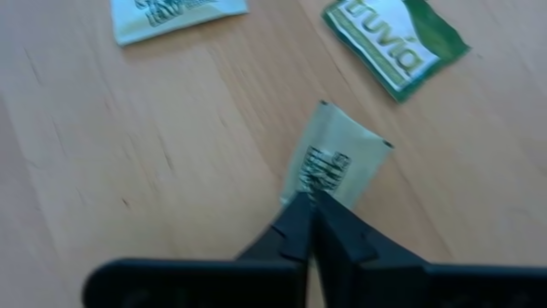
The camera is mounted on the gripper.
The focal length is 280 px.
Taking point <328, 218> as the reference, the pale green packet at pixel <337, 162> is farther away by 3 cm.
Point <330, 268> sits 7 cm from the camera.
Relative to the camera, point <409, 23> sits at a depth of 12 cm.
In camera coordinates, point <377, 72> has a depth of 11 cm.
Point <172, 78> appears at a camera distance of 12 cm.
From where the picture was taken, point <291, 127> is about 11 cm away.
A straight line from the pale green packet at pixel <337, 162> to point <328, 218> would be 3 cm long.
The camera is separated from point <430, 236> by 10 cm.
